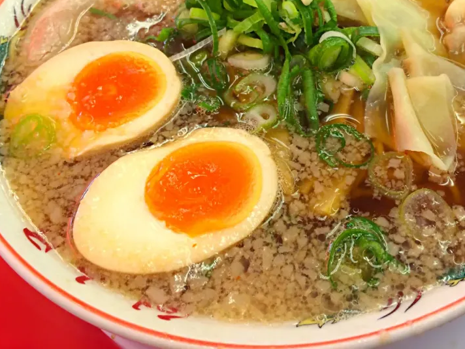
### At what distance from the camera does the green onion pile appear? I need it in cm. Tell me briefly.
Estimated at 18.5 cm.

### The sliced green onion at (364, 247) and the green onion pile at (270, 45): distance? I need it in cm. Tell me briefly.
Roughly 7.0 cm.

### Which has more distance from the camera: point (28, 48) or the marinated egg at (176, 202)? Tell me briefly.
Point (28, 48).

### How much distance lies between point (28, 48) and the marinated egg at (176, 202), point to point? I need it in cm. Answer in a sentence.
The distance is about 8.1 cm.

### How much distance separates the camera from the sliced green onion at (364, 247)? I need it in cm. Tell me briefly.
Depth: 14.9 cm.

